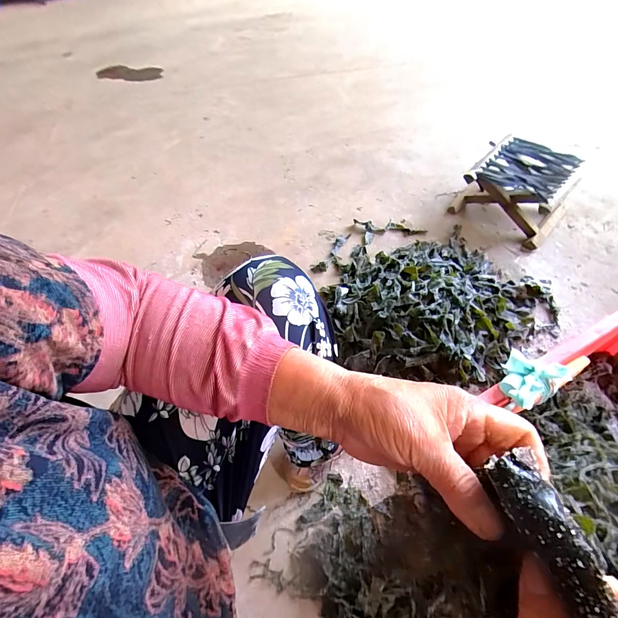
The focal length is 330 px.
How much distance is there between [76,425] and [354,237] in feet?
2.718

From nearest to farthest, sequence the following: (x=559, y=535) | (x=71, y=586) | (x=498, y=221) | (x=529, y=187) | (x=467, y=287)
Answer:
1. (x=559, y=535)
2. (x=71, y=586)
3. (x=467, y=287)
4. (x=529, y=187)
5. (x=498, y=221)

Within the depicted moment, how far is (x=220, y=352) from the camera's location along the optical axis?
0.742ft

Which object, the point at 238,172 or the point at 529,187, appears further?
the point at 238,172

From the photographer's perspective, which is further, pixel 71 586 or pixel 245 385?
pixel 245 385

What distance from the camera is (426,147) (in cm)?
115.1

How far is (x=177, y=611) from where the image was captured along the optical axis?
0.213 m

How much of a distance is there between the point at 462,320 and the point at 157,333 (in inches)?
23.51

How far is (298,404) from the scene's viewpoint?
0.714 feet

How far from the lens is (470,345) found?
2.098ft

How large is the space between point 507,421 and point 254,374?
15.6 cm

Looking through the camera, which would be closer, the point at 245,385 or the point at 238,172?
the point at 245,385

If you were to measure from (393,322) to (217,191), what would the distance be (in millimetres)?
769

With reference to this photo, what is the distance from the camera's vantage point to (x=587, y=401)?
0.467 m

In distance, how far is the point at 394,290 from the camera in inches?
27.23

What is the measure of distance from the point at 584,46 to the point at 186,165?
1483 mm

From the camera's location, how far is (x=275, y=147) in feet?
3.893

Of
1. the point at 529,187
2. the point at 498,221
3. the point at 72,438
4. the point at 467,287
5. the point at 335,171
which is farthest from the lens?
the point at 335,171

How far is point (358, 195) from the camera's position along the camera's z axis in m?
1.054

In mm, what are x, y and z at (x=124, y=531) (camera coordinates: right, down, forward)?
(-106, 128, 188)

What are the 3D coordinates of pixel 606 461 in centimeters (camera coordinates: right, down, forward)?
(36.8, 18.8, 40.4)

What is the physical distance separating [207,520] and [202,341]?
15.6 cm

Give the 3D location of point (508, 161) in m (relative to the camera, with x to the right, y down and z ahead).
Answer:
(0.543, -0.401, 0.889)
